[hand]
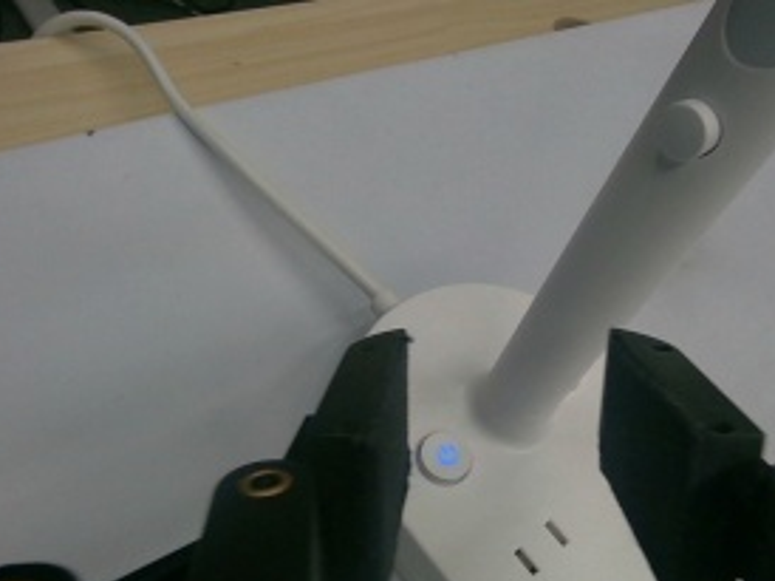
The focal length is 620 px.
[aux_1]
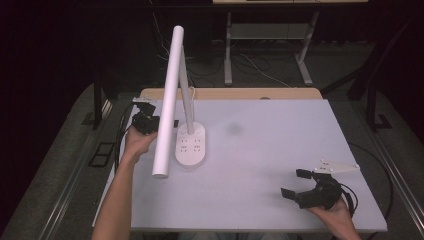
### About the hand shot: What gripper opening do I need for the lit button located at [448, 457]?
About 0.014 metres

